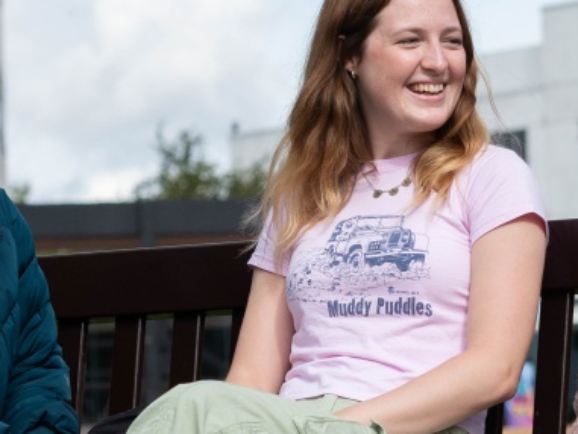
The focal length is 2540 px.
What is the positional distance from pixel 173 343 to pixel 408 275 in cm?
81

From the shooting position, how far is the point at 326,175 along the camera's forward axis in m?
4.51

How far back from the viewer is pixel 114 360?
5.14 metres

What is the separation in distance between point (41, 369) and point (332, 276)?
20.5 inches

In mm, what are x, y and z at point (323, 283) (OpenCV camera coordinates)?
(60, 114, 4367)

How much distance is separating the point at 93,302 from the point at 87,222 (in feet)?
72.4

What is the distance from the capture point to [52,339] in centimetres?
437

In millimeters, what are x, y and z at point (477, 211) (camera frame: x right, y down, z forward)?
(317, -9, 4286)

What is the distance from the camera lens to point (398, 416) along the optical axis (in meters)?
4.07

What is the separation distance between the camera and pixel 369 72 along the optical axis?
14.6 feet

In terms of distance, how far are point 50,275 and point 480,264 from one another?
123 centimetres

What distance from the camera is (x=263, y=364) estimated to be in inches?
178

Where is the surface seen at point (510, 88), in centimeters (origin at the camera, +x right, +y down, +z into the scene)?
(649, -376, 7447)

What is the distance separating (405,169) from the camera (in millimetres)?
4458

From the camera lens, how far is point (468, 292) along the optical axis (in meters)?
4.29

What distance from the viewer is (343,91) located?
14.9 feet
